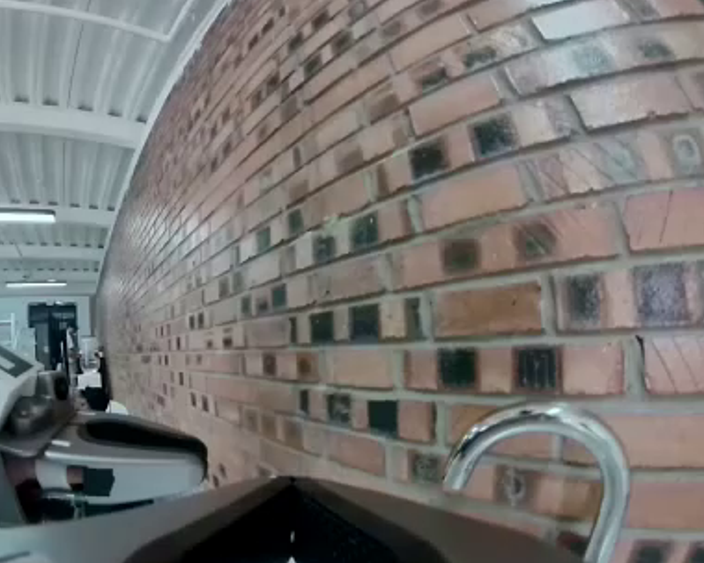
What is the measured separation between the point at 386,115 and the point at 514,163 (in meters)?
0.185

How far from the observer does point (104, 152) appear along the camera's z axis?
77.97 inches

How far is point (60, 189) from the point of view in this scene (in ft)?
6.922

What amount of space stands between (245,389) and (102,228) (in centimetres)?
407.1

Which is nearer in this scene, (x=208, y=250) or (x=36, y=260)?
(x=208, y=250)

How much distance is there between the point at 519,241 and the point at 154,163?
5.355 ft

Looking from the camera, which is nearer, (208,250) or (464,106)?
(464,106)

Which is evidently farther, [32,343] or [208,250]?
[32,343]

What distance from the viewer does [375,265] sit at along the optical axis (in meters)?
0.370

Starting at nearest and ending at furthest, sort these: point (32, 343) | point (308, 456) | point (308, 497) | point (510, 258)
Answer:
point (308, 497) < point (510, 258) < point (308, 456) < point (32, 343)

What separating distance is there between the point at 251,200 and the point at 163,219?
71.2 cm

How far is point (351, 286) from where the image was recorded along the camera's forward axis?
39.0 cm

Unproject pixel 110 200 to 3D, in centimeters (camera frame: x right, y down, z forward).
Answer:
(-281.0, -114.0, 263.7)

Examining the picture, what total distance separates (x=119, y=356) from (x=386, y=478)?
8.451 ft

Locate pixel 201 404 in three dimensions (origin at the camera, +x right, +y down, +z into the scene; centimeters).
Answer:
(-43.6, 35.1, 67.9)

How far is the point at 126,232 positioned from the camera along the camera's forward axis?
67.53 inches

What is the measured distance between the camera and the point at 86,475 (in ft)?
0.276

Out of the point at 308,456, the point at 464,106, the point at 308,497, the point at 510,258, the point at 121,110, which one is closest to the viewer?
the point at 308,497

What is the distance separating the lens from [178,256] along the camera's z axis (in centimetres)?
84.2

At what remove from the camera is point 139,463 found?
4.18 inches

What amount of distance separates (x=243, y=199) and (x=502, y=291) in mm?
529

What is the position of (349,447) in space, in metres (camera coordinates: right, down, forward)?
(0.004, 0.235, 0.357)

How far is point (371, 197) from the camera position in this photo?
382mm
